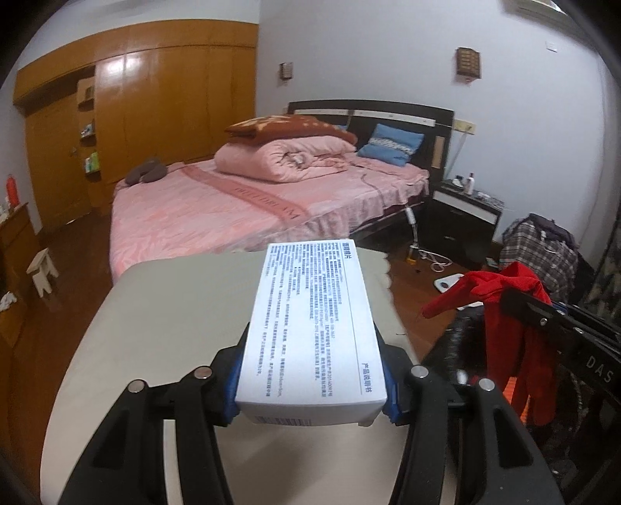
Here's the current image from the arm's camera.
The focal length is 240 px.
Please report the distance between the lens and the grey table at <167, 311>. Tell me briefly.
In camera coordinates, the grey table at <167, 311> has a depth of 34.9 centimeters.

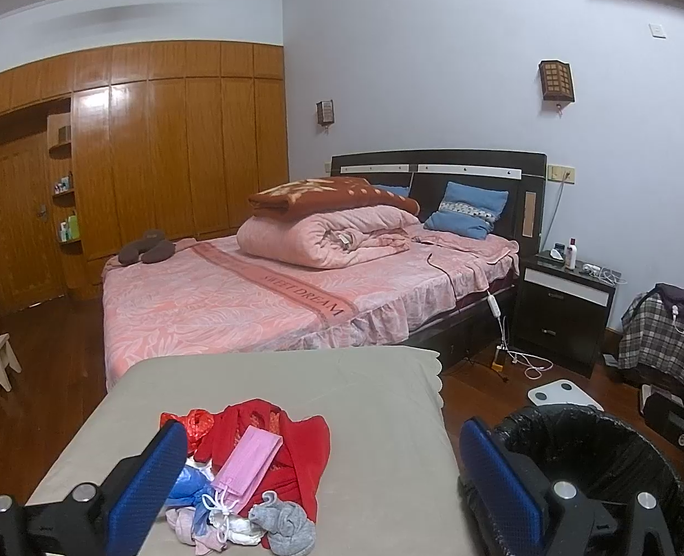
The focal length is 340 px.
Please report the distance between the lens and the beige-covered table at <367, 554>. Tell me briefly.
In camera coordinates, the beige-covered table at <367, 554> has a depth of 24.2 centimeters.

